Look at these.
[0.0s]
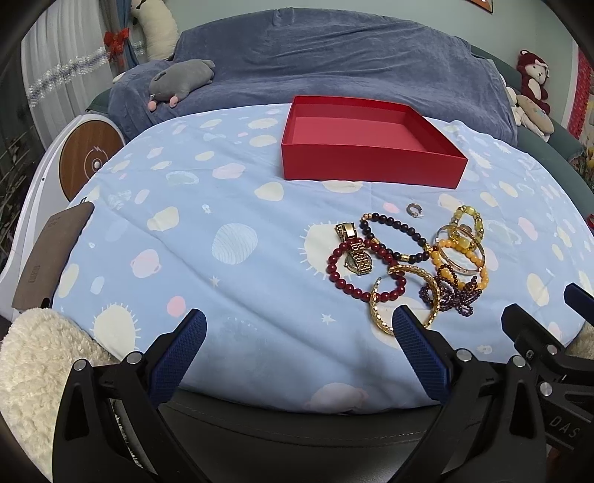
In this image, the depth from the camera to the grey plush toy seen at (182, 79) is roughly 83.0 cm.
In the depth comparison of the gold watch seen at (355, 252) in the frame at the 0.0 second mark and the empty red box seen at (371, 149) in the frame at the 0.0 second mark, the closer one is the gold watch.
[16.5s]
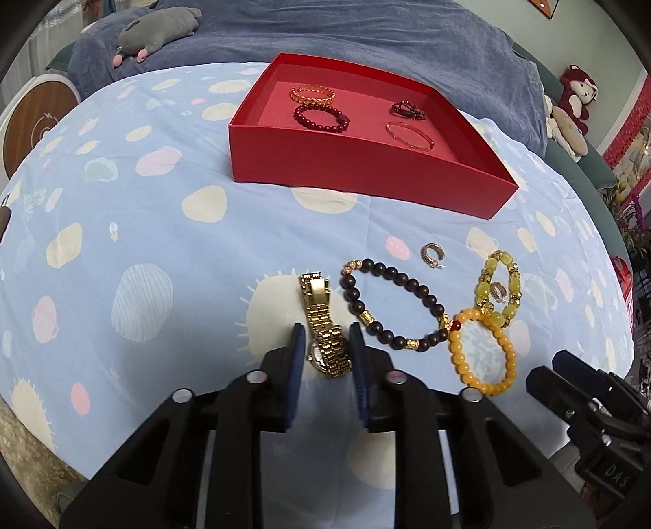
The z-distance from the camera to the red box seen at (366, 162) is 15.9 cm.
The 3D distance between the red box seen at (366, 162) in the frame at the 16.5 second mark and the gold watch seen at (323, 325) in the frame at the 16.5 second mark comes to 11.0 cm.
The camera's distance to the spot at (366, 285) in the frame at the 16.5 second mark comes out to 14.9 cm.
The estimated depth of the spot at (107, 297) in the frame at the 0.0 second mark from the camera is 16.6 cm.
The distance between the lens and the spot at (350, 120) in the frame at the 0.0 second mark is 40.5 cm.
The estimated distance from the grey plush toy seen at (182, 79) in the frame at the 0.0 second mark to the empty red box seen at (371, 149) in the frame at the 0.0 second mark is 114.4 cm.
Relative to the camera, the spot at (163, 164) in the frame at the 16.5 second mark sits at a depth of 17.0 cm.
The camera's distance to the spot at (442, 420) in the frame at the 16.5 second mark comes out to 6.3 cm.
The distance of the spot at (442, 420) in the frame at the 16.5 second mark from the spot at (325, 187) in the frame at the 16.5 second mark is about 16.3 cm.
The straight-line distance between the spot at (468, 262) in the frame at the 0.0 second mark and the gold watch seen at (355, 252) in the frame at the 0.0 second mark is 12.4 cm.
